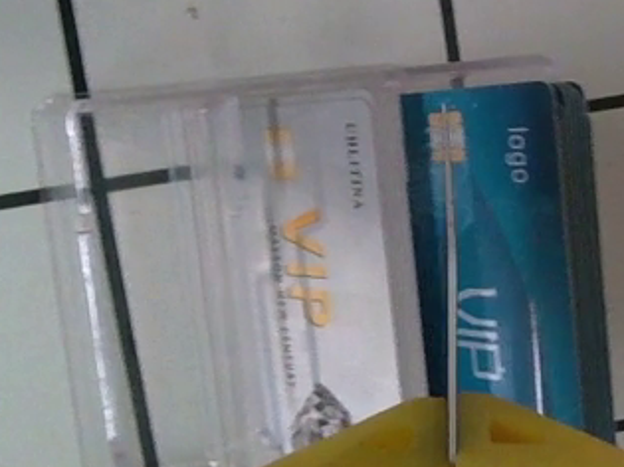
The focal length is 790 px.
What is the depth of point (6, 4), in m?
0.197
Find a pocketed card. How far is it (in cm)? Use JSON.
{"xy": [516, 303], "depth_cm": 16.2}
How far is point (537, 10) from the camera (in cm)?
22.7
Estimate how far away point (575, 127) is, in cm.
15.6
